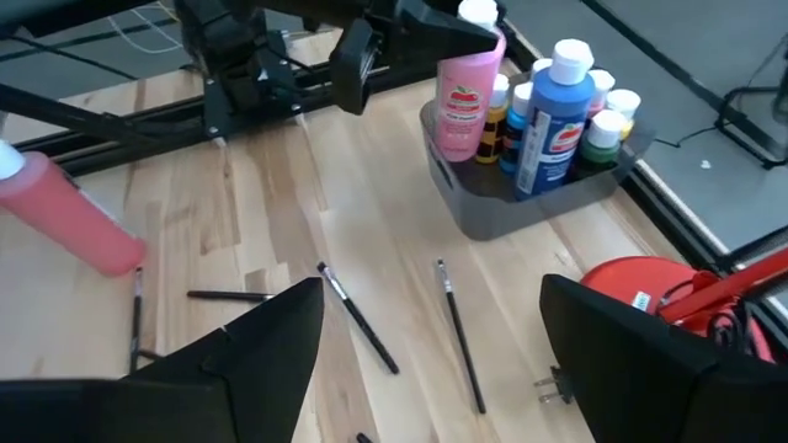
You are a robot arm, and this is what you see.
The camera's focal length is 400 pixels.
Q1. Turning the photo upside down by spinning it 180 degrees, on which side would the blue paint bottle at pixel [564, 90] appear, right or left?
A1. left

Q2. If someone said the camera shows the pink bottle at pixel [42, 197] on the gripper's right, would you disagree or agree?
A2. disagree

Q3. Turn the picture upside down. Is the blue paint bottle at pixel [564, 90] now to the left or right of the pink bottle at pixel [42, 197]?
A3. left

Q4. Suppose the image is mirrored top-to-bottom; is the blue paint bottle at pixel [564, 90] then positioned higher in it than the pink bottle at pixel [42, 197]?
A4. no

